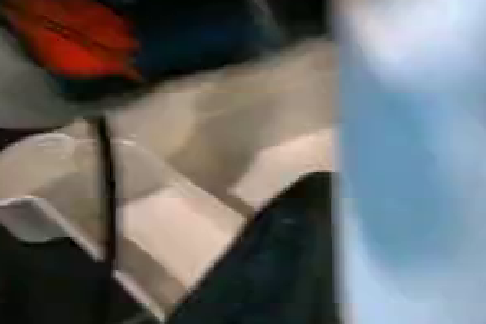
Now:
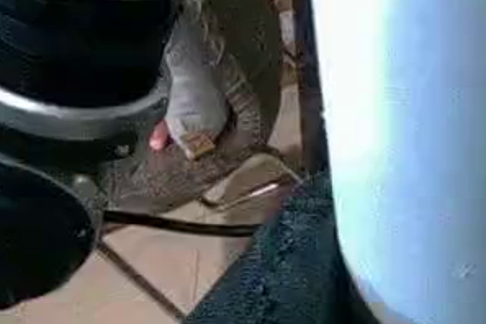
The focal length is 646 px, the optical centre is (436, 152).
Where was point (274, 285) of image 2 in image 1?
on the gripper
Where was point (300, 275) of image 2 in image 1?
on the gripper
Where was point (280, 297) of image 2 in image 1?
on the gripper
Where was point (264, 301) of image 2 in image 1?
on the gripper
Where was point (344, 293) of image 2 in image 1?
on the gripper
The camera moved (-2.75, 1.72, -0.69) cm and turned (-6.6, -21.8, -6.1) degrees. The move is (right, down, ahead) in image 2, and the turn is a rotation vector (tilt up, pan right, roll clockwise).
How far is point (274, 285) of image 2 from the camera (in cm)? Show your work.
In image 1: it moves with the camera, so can't triangulate
Estimated depth ≈ 7.3 cm
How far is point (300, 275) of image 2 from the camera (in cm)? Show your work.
In image 1: it moves with the camera, so can't triangulate
Estimated depth ≈ 7.5 cm
